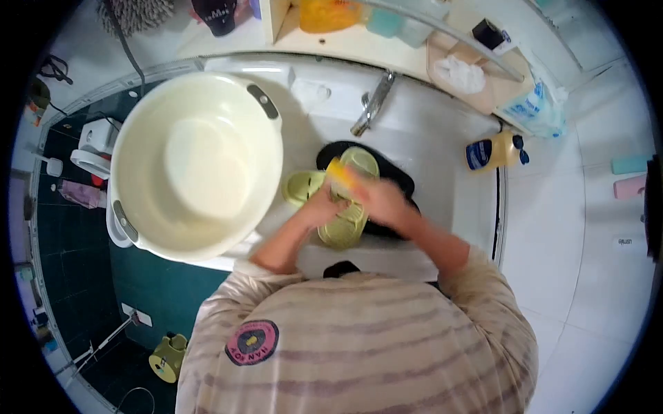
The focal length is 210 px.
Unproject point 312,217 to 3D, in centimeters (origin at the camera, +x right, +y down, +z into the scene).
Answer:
(-4.3, 1.7, 38.7)

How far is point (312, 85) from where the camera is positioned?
1.321ft

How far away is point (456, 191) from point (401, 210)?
0.225 m

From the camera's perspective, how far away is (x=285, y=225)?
365mm

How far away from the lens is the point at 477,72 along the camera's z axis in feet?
0.759

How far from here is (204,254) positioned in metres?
0.312

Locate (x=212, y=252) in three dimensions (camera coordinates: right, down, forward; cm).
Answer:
(-21.1, 7.5, 31.4)

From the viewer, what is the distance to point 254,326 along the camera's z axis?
203 mm

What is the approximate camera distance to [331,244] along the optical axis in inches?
16.74

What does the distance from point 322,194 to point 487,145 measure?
0.404 m

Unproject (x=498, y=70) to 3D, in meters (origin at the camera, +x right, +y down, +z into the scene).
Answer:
(0.264, -0.224, 0.213)

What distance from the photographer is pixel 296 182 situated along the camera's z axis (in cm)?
50.1

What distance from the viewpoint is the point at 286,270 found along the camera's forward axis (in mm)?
343

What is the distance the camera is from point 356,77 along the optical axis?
40.1 cm

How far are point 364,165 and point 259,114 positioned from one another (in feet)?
0.844
